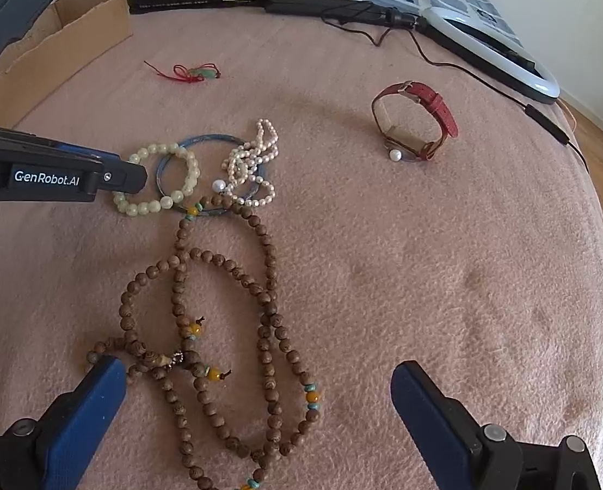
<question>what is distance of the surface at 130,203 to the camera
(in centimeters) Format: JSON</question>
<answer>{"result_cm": 18.8}</answer>
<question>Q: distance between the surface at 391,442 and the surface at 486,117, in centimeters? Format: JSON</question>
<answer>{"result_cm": 31.5}</answer>
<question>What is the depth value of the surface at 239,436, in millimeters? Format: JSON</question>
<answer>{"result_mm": 133}</answer>
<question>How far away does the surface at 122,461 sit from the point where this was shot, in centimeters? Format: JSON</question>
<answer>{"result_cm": 11.6}</answer>
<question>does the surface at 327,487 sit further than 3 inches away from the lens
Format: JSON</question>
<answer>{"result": true}</answer>
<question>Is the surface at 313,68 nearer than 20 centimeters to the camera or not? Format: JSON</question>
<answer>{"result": false}</answer>
